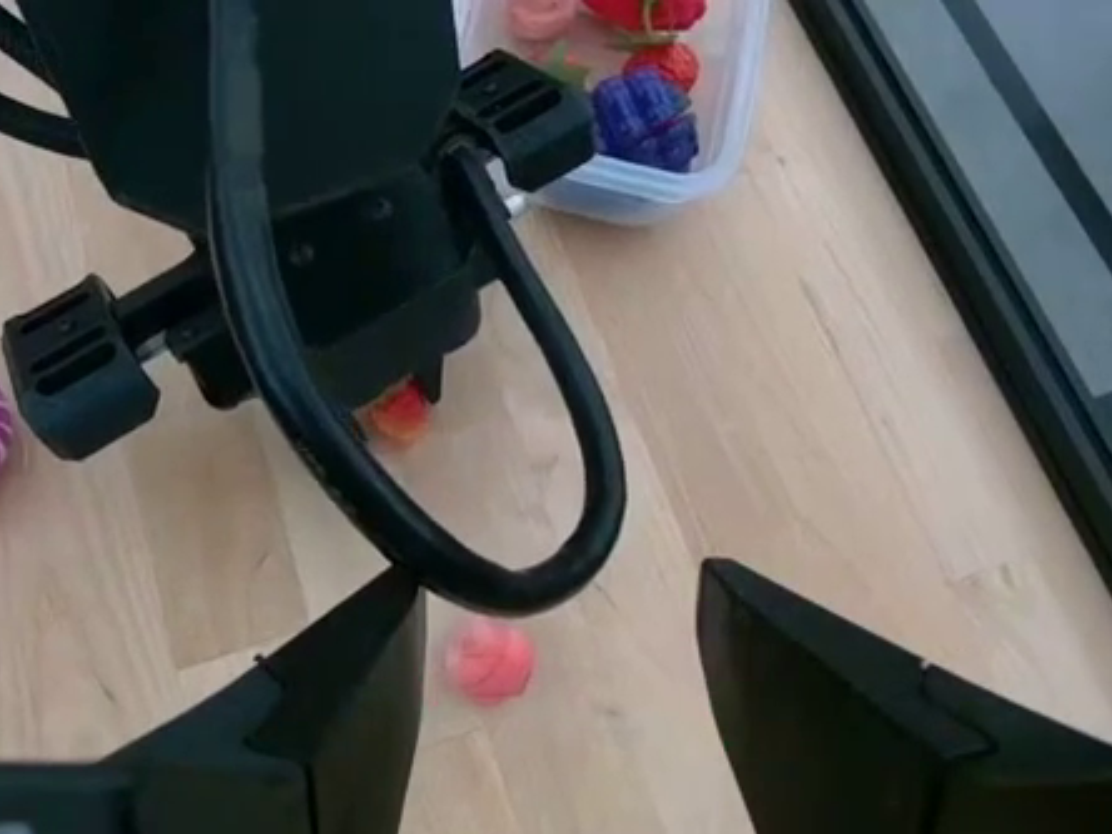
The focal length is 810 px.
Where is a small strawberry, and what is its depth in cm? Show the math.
Position in the image: (669, 58)
Endpoints: (639, 52), (700, 73)
Apparent size = √((700 − 639)² + (73 − 52)²) = 65 px
Real size ≈ 2.8 cm
Distance from the camera = focal length × real size / apparent size = 810 × 2.8 / 65 = 34.9 cm
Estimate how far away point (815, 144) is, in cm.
37.2
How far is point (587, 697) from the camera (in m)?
0.284
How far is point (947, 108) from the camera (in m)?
1.520
